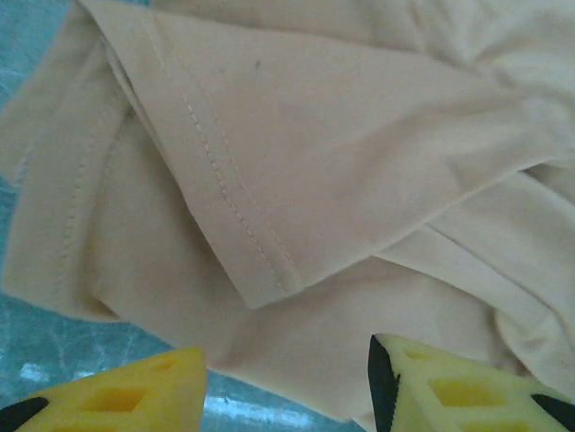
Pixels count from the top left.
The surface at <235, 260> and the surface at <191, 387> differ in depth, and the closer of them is the surface at <191, 387>.
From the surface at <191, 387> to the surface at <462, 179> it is 11 centimetres.
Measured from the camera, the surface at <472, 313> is 16 centimetres away.
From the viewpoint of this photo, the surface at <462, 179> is 13 centimetres away.
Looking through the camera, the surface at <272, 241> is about 12 centimetres away.
